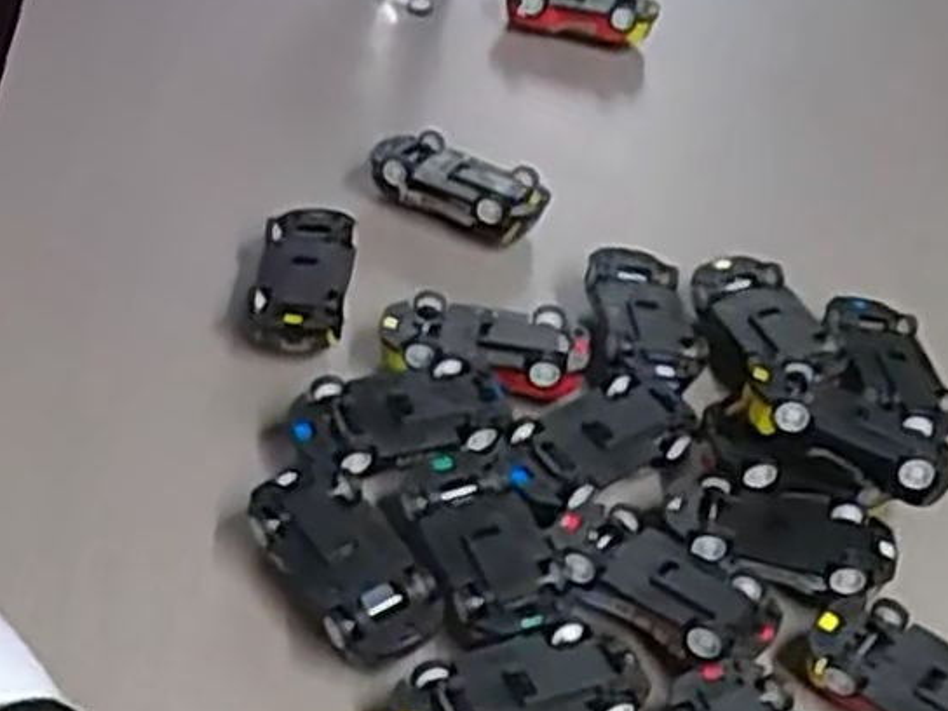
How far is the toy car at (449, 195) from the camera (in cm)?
49.3
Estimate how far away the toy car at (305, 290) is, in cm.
45.0
